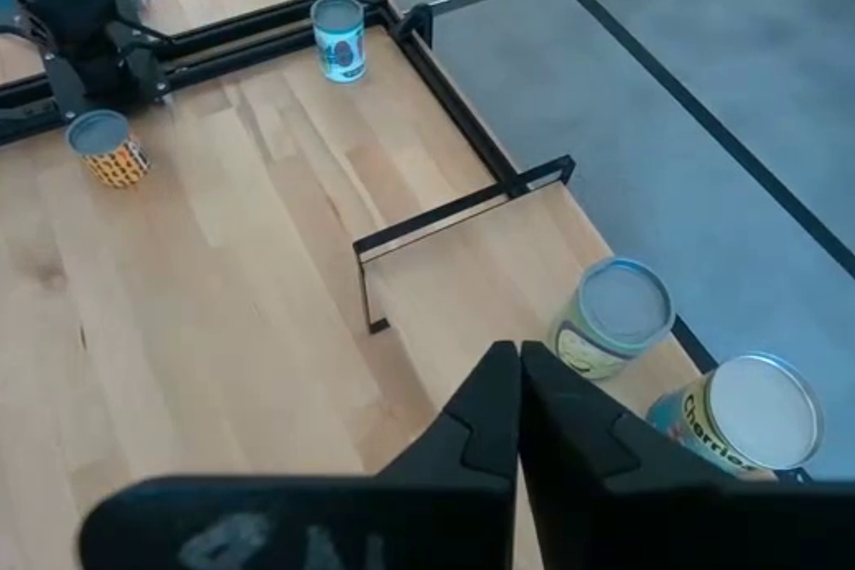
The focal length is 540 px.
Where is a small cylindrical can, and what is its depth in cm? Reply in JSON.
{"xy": [101, 139], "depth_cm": 58.5}
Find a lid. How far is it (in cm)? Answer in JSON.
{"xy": [760, 397], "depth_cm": 30.8}
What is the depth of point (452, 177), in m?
0.659
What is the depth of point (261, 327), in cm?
55.6
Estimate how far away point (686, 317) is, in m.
1.544
